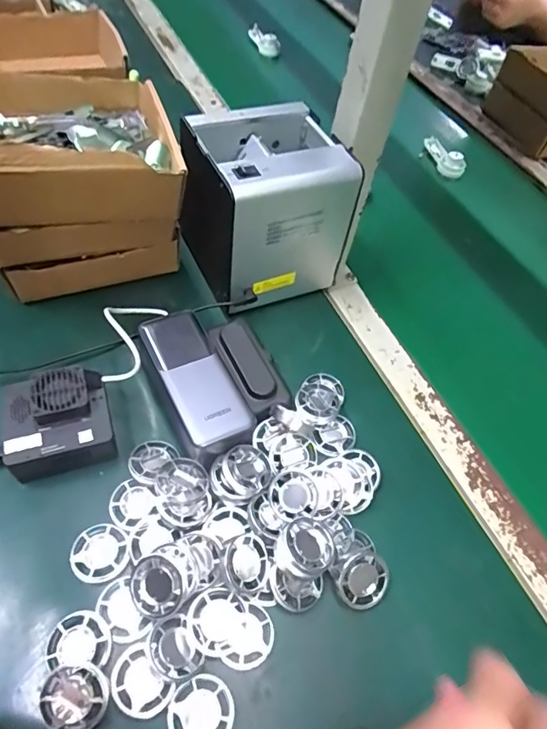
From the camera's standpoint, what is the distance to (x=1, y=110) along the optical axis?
448mm

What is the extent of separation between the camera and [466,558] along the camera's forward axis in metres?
0.39

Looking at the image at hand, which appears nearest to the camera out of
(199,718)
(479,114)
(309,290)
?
(199,718)

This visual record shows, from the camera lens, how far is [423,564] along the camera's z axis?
38.3 centimetres

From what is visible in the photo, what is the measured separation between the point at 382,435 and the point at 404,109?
609mm

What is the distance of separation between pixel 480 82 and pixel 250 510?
89.3 centimetres

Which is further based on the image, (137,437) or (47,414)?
(137,437)

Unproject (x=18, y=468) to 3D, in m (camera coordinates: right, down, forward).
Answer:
(-0.188, 0.076, 0.360)

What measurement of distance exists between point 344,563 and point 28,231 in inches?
14.24

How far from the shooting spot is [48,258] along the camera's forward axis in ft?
1.44

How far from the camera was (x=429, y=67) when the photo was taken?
3.067 feet

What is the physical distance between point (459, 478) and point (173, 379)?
0.854 ft

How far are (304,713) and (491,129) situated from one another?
34.19 inches

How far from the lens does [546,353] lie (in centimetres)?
61.6

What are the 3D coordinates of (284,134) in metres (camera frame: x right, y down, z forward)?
(0.011, -0.225, 0.478)

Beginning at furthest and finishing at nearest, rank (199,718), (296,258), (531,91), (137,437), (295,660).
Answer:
(531,91) > (296,258) > (137,437) > (295,660) > (199,718)

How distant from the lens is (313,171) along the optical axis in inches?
16.48

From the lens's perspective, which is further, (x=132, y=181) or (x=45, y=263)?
(x=45, y=263)

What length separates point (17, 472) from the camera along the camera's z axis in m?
0.36

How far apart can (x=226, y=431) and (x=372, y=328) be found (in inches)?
8.61

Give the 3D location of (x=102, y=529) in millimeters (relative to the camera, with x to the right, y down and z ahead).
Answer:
(-124, 120, 356)

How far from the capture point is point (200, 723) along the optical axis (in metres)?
0.30

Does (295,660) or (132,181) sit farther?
(132,181)
